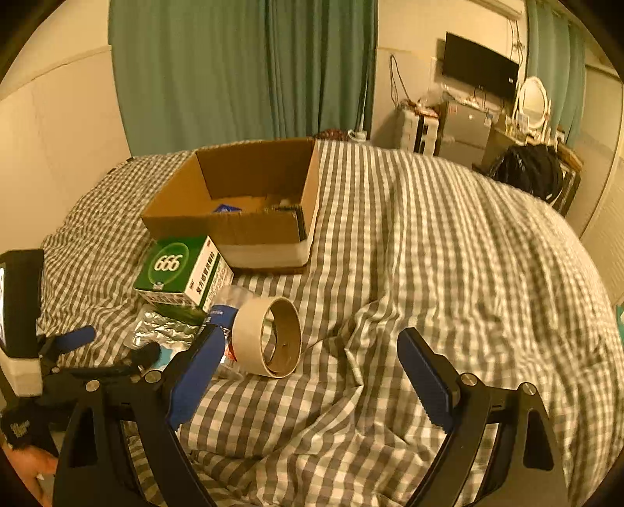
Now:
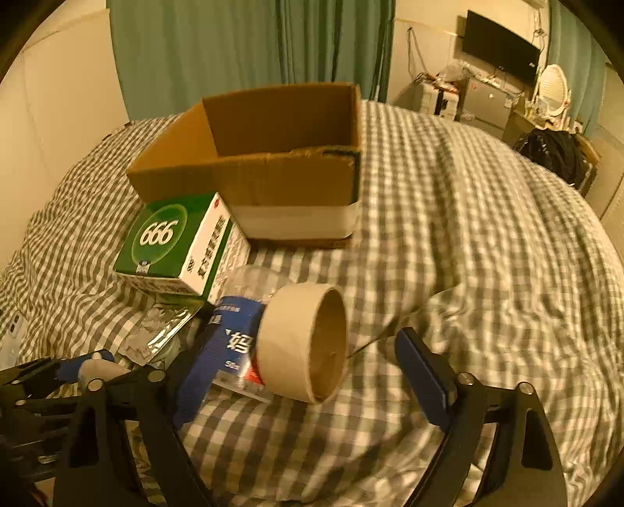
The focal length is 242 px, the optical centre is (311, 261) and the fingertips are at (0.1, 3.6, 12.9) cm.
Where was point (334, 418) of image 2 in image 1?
[286, 389]
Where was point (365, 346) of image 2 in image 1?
[314, 343]
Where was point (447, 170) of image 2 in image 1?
[395, 204]
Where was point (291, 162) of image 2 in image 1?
[256, 216]
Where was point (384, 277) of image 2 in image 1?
[330, 294]
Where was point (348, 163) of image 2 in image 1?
[292, 215]
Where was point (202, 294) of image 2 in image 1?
[199, 304]
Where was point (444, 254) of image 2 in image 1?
[381, 275]
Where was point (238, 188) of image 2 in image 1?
[223, 233]
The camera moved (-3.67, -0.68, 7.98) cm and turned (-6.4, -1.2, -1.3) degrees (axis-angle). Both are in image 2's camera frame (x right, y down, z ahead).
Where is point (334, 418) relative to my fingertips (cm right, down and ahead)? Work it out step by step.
Same point in image 1: (286, 389)
Lens distortion: too large to triangulate
Depth ≈ 13.1 cm
Right of the camera ≈ 1.5 cm
Down from the camera ≈ 10.1 cm
Offset = (right, down, depth) − fingertips = (1.5, 10.1, 13.1) − (0.1, 3.6, 12.9) = (1.4, 6.5, 0.2) cm
Is that point where the fingertips would close? no
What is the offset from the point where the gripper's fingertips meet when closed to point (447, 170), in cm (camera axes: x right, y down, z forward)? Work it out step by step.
Same point in image 1: (395, 204)
Lens distortion: too large to triangulate
Depth ≈ 26.1 cm
Right of the camera ≈ 17.7 cm
Down from the camera ≈ -11.9 cm
Offset = (right, down, depth) − fingertips = (17.7, -11.9, 26.1) − (0.1, 3.6, 12.9) = (17.6, -15.5, 13.2) cm
Is that point where the fingertips would close? no
